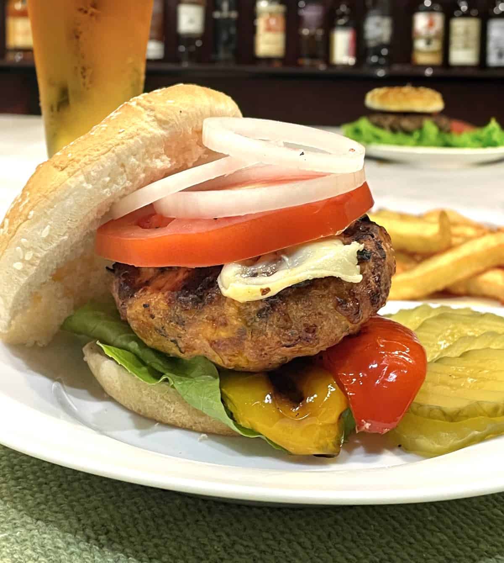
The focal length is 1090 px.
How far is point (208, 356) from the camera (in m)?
0.348
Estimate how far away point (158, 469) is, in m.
0.296
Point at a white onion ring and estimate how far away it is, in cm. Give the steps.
Location: (257, 197)
Opposite edges: (156, 210), (365, 180)
Size in the image = √((365 − 156)² + (210 − 180)²) = 211 px
Real size ≈ 6.6 cm
Distance = focal length × real size / size in the image = 1090 × 6.6 / 211 = 34.1 cm
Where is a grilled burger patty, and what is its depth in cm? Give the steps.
Location: (258, 322)
Opposite edges: (123, 318), (386, 295)
Size in the image = √((386 − 123)² + (318 − 295)²) = 264 px
Real size ≈ 8.3 cm
Distance = focal length × real size / size in the image = 1090 × 8.3 / 264 = 34.3 cm
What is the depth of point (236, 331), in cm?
33.9
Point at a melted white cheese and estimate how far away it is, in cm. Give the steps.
Location: (290, 269)
Opposite edges: (219, 285), (363, 247)
Size in the image = √((363 − 219)² + (285 − 247)²) = 149 px
Real size ≈ 4.6 cm
Distance = focal length × real size / size in the image = 1090 × 4.6 / 149 = 33.7 cm
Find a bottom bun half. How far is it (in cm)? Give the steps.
Location: (148, 395)
Opposite edges: (84, 357), (237, 434)
Size in the image = √((237 − 84)² + (434 − 357)²) = 171 px
Real size ≈ 5.7 cm
Distance = focal length × real size / size in the image = 1090 × 5.7 / 171 = 36.3 cm
